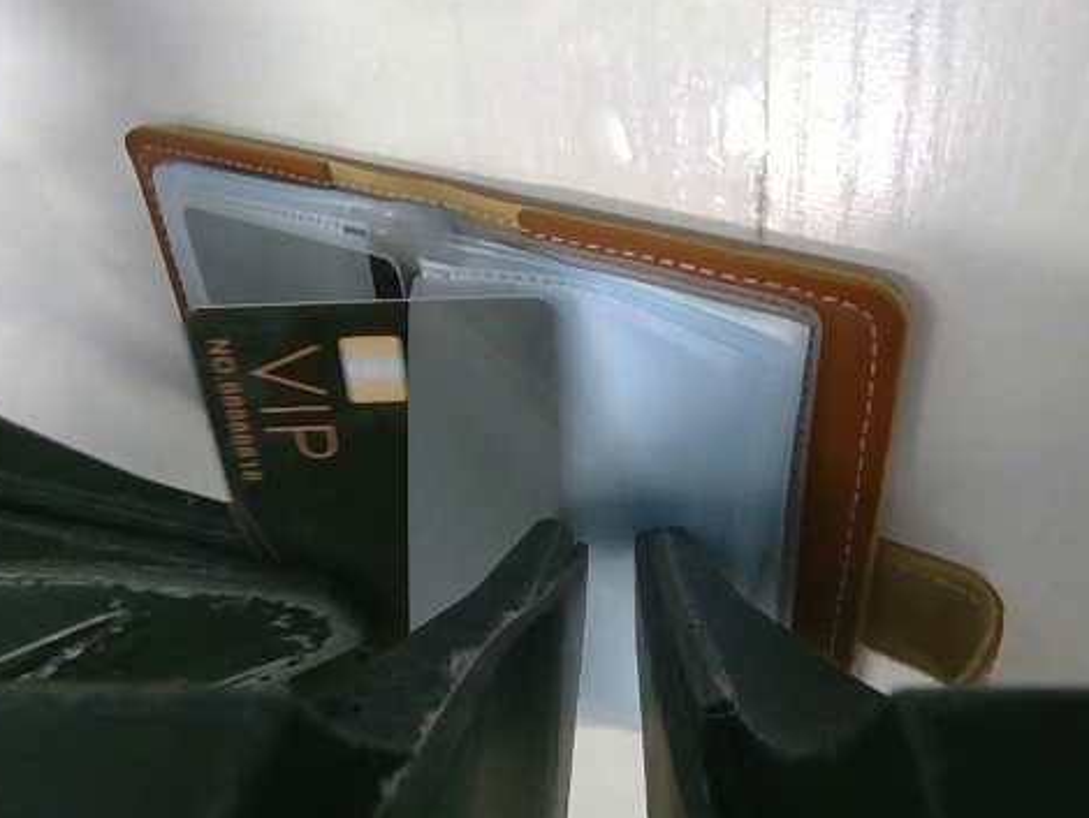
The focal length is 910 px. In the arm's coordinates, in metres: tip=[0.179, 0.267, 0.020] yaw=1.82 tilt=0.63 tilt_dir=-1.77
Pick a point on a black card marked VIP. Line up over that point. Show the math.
Black card marked VIP: pixel (309, 446)
Going straight down, the gripper lands at: (616, 535)
Offset right in the picture ~ -0.045 m
Offset up in the picture ~ 0.014 m
Picture right, in the arm's axes = (cos(yaw), sin(yaw)) = (cos(1.82), sin(1.82)) = (-0.247, 0.969)
Picture up, in the arm's axes = (-sin(yaw), cos(yaw)) = (-0.969, -0.247)
Move = offset right * picture right + offset up * picture up = -0.045 * (-0.247, 0.969) + 0.014 * (-0.969, -0.247) = (-0.002, -0.047) m
Target = tip + move = (0.179, 0.267) + (-0.002, -0.047) = (0.177, 0.220) m
Length of the move = sqrt((-0.002)**2 + (-0.047)**2) = 0.047 m
Already lined up (within 0.02 m)? 0.047 >= 0.02, so no
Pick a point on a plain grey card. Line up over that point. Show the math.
Plain grey card: pixel (483, 459)
Going straight down, the gripper lands at: (616, 535)
Offset right in the picture ~ -0.022 m
Offset up in the picture ~ 0.011 m
Picture right, in the arm's axes = (cos(yaw), sin(yaw)) = (cos(1.82), sin(1.82)) = (-0.247, 0.969)
Picture up, in the arm's axes = (-sin(yaw), cos(yaw)) = (-0.969, -0.247)
Move = offset right * picture right + offset up * picture up = -0.022 * (-0.247, 0.969) + 0.011 * (-0.969, -0.247) = (-0.005, -0.024) m
Target = tip + move = (0.179, 0.267) + (-0.005, -0.024) = (0.174, 0.243) m
Length of the move = sqrt((-0.005)**2 + (-0.024)**2) = 0.025 m
Already lined up (within 0.02 m)? 0.025 >= 0.02, so no
